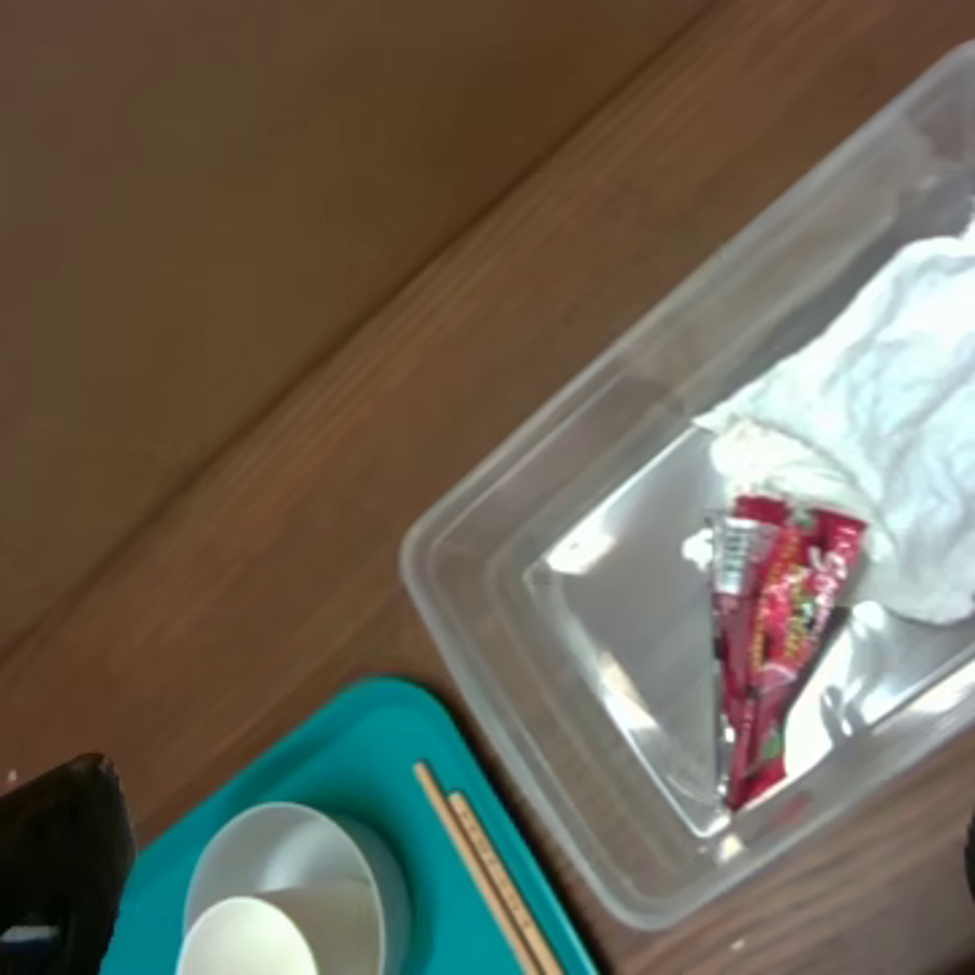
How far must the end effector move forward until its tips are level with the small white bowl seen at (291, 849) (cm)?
27.9 cm

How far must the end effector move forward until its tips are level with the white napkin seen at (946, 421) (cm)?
28.0 cm

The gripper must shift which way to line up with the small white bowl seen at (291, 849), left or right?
left

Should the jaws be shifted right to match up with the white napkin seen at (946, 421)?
yes

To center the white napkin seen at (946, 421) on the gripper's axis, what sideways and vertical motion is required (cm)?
16.9 cm to the right, 5.9 cm down

